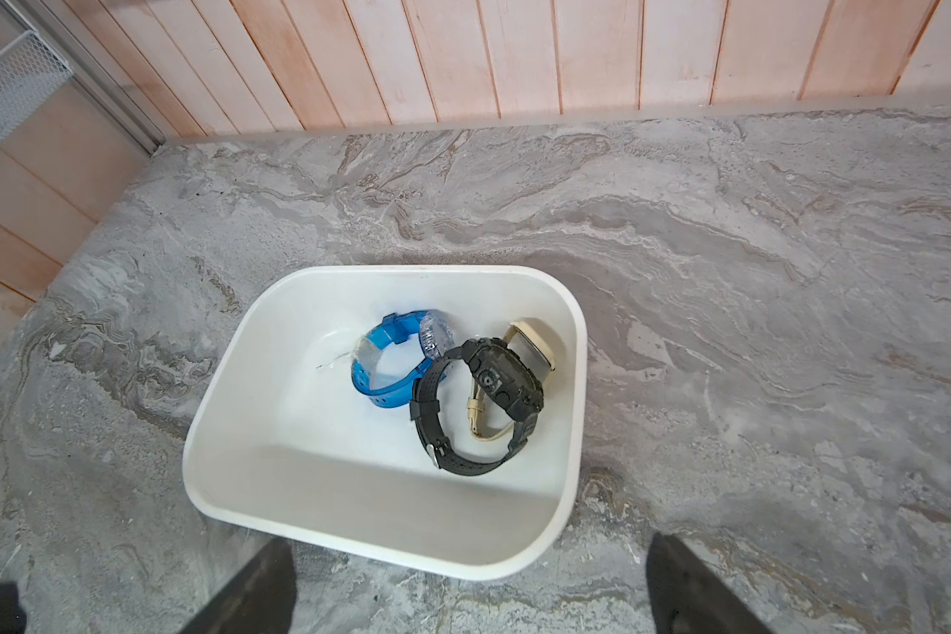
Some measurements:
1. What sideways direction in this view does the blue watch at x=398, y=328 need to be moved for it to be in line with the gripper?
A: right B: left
A
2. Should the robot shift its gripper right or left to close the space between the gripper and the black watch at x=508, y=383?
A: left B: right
B
